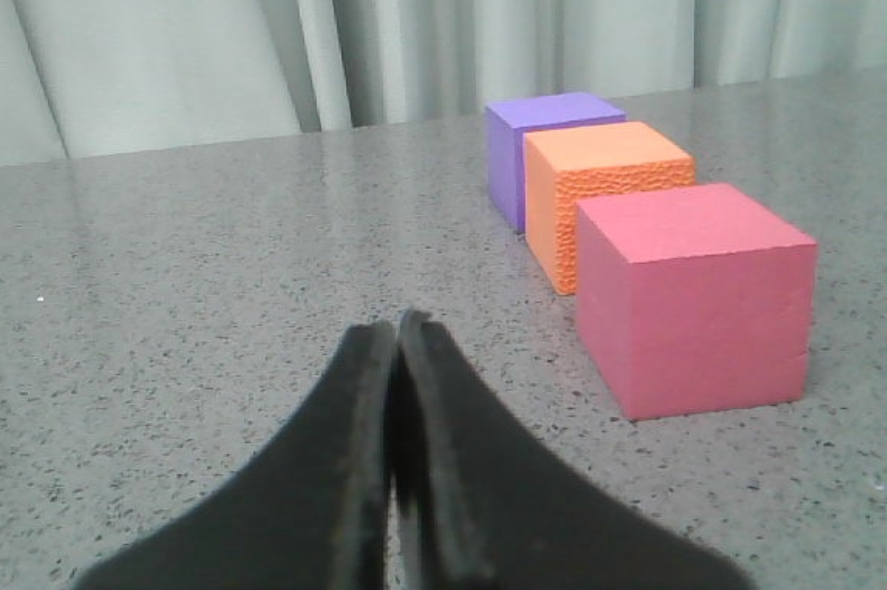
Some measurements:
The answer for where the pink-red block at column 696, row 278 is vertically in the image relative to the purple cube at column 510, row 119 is down.
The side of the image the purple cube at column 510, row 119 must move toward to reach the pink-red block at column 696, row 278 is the right.
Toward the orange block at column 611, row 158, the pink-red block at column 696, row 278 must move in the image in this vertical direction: up.
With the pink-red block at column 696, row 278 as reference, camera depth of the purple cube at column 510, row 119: farther.
